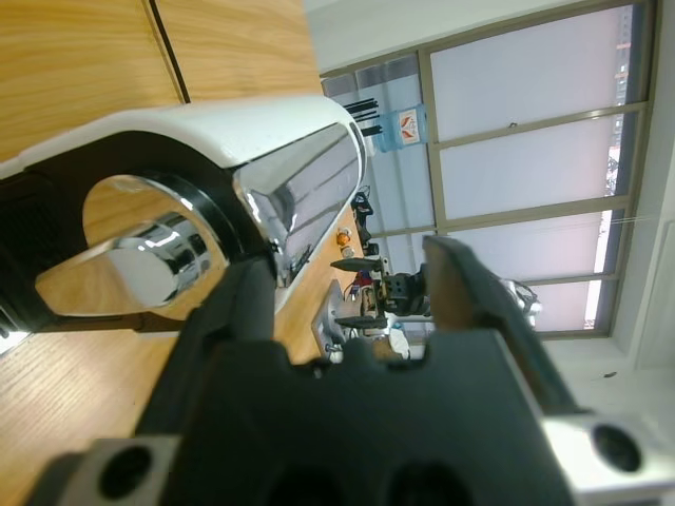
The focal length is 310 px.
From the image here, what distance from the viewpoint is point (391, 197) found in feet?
9.059

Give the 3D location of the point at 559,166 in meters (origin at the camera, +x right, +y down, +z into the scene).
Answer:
(1.642, -0.820, 2.381)

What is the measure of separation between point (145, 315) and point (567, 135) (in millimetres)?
2930

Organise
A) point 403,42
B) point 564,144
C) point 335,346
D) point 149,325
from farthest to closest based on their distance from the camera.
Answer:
point 564,144 → point 403,42 → point 335,346 → point 149,325

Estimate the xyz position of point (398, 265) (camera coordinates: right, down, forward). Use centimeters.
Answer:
(52.4, -8.0, 305.7)

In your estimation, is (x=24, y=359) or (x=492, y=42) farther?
(x=492, y=42)

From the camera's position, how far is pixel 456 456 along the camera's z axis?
42mm

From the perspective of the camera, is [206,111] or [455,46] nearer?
[206,111]

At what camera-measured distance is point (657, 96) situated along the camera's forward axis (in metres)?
1.963

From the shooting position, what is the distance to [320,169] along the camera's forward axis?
6.68 inches

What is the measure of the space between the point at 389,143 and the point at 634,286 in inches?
89.11

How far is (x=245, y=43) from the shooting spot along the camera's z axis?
0.513 metres

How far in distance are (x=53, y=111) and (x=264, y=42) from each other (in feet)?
1.505

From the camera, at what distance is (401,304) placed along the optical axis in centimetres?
45.3

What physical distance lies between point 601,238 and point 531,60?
59.11 inches

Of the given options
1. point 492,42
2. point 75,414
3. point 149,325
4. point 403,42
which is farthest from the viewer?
point 492,42

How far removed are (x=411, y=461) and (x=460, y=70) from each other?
2789mm

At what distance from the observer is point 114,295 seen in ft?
0.368

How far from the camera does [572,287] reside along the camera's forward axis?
2.789m

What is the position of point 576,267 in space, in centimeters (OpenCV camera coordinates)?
(201.4, -5.3, 271.0)

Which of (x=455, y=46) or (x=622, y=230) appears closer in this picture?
(x=455, y=46)

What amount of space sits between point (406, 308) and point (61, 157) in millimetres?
402

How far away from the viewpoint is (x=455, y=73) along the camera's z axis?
89.26 inches
